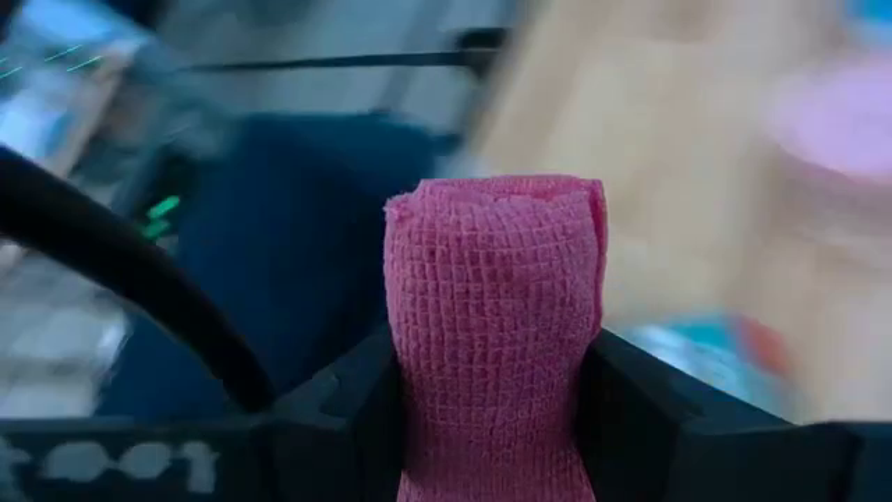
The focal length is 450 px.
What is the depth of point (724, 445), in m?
0.050
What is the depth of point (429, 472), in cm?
8.7
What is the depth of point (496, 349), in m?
0.080
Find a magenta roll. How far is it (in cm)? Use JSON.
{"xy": [496, 239], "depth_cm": 7.7}
